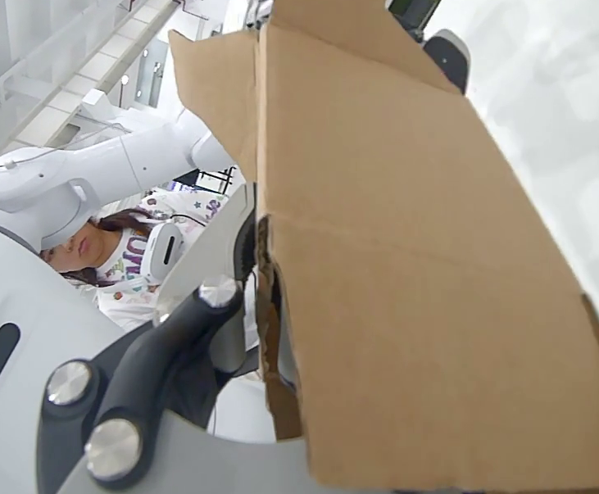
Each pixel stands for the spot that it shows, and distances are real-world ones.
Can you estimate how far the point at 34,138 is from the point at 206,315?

622.0 cm

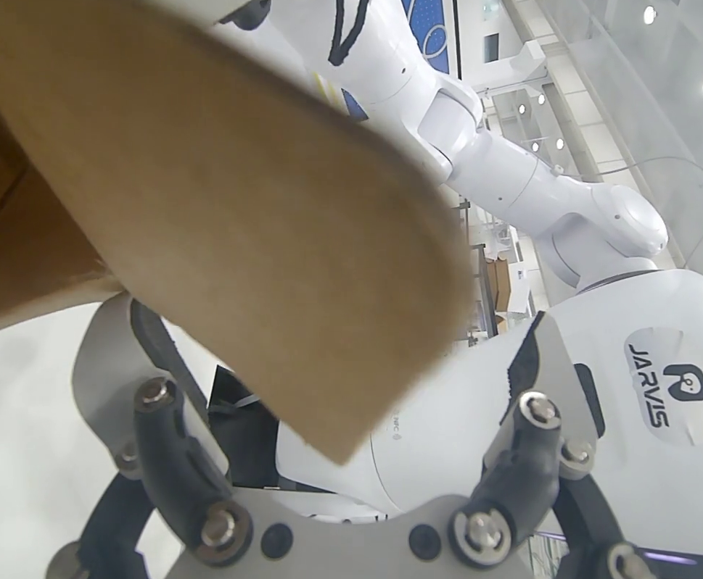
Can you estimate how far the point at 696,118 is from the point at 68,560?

522.5 cm

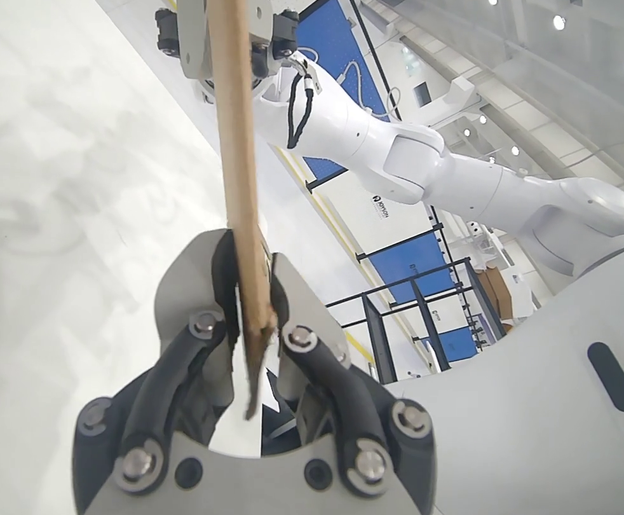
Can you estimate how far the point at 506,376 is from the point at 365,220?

353.1 cm

